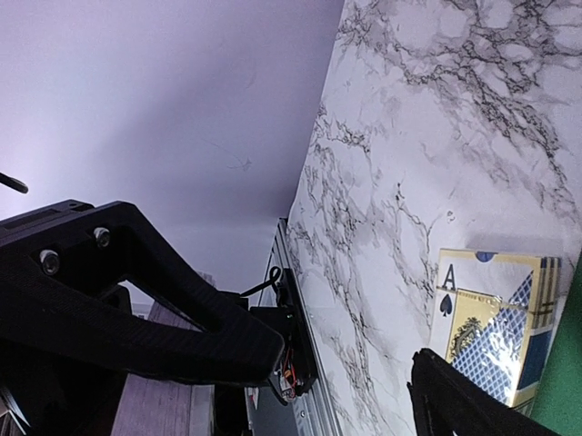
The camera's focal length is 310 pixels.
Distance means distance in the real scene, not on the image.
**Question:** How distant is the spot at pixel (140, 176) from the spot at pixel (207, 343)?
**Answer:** 50.6 cm

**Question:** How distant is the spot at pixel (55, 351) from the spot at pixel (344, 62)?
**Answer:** 39.3 cm

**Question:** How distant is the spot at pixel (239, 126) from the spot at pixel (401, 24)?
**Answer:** 31.1 cm

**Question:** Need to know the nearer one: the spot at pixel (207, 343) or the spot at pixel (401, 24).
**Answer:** the spot at pixel (207, 343)

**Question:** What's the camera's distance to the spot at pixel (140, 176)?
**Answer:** 50.4 cm

